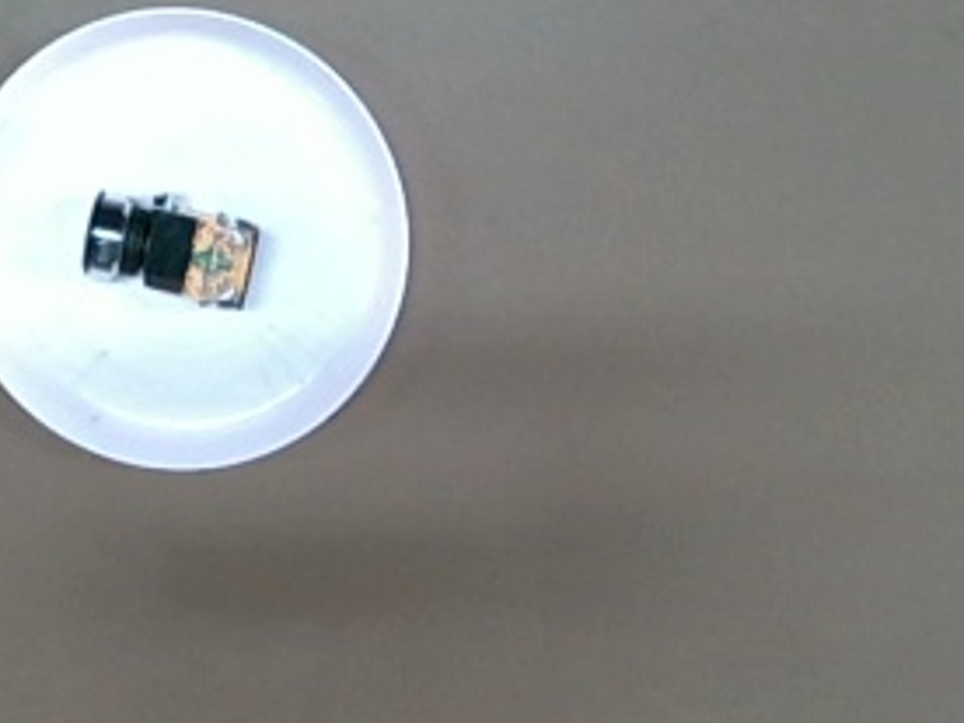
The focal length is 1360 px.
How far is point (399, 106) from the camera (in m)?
0.548
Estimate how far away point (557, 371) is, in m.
0.571
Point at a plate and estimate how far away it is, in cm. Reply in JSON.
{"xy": [200, 106], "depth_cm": 54.5}
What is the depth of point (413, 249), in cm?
56.1
